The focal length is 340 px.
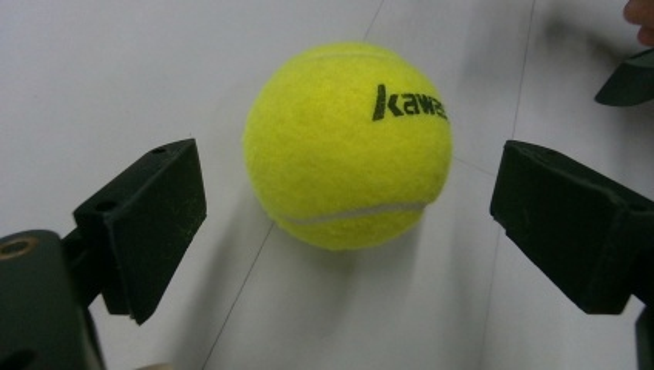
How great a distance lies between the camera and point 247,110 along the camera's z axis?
5.96 inches

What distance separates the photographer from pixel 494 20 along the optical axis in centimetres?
21.5

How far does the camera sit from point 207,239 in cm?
12.5

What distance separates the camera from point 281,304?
12.0cm

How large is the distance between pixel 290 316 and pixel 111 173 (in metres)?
0.087

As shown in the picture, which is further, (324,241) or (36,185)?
(36,185)

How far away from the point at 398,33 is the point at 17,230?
0.197 metres

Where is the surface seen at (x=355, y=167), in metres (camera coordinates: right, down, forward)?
(0.007, -0.004, 0.081)

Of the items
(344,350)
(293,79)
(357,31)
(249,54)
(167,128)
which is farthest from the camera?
(357,31)

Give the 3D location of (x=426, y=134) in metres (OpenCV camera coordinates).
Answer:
(0.026, -0.013, 0.087)

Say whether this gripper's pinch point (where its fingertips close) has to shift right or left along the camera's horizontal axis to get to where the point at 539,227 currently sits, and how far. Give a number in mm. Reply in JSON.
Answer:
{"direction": "right", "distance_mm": 42}

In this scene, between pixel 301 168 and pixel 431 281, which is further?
pixel 431 281

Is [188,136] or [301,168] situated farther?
[188,136]

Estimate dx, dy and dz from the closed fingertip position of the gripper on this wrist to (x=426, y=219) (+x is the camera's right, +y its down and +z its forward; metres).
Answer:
(0.039, 0.020, 0.038)

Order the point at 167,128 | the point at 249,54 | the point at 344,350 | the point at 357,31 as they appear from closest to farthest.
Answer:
the point at 344,350, the point at 167,128, the point at 249,54, the point at 357,31

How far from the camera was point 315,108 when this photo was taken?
0.082m

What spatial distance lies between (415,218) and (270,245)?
0.057 metres

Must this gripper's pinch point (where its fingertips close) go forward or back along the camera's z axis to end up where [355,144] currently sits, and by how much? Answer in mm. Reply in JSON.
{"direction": "back", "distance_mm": 27}

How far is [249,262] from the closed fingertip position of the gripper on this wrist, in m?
0.050

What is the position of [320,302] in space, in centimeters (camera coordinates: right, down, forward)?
(-0.3, 4.3, 12.3)

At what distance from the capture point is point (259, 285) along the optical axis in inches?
4.78

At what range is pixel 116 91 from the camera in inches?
5.59

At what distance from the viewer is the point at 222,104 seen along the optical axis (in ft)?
0.492

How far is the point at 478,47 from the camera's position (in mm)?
202

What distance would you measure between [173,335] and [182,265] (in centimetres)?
2.3

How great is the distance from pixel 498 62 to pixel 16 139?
0.785 feet

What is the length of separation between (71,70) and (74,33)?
2.1 centimetres
